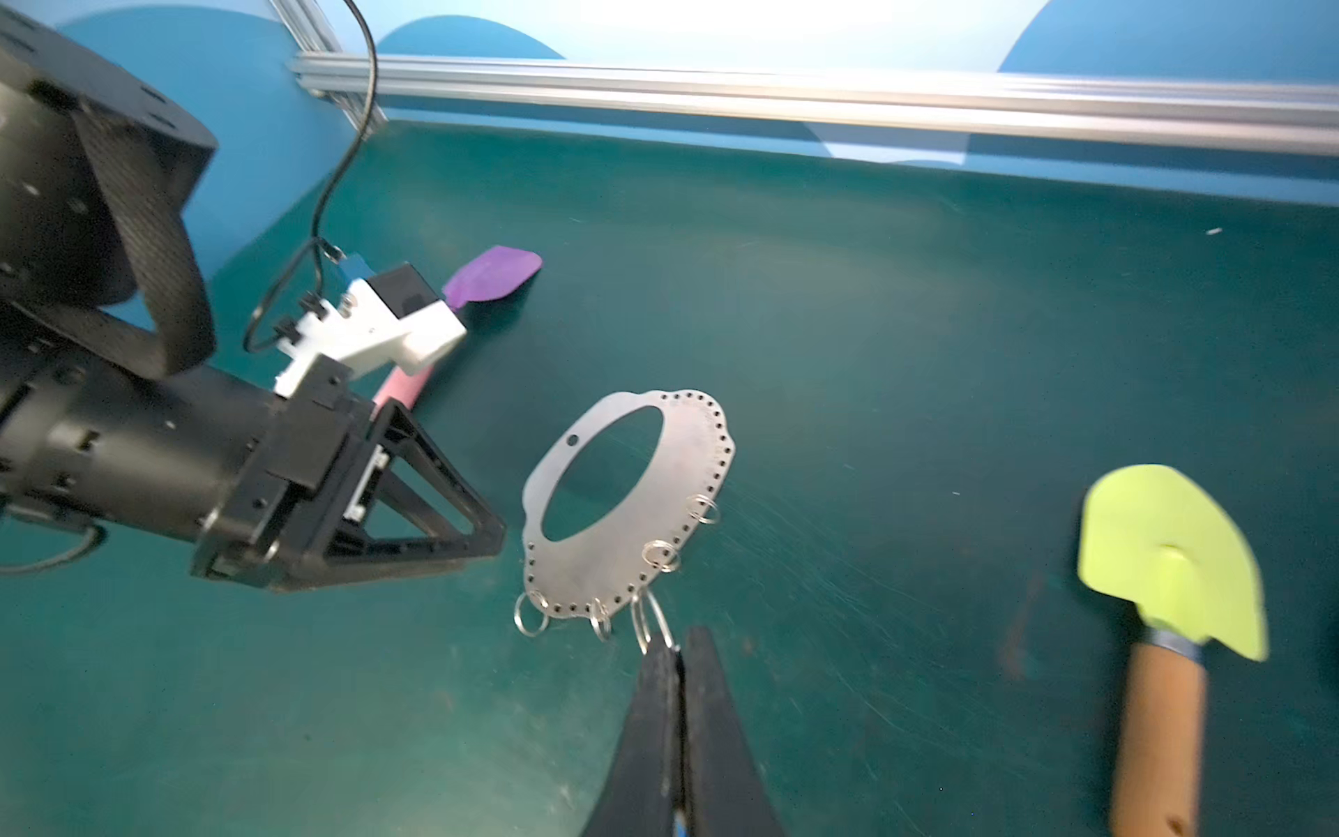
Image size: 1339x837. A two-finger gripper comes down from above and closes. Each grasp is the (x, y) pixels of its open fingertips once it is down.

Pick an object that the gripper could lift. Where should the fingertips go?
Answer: [[287, 334], [348, 244]]

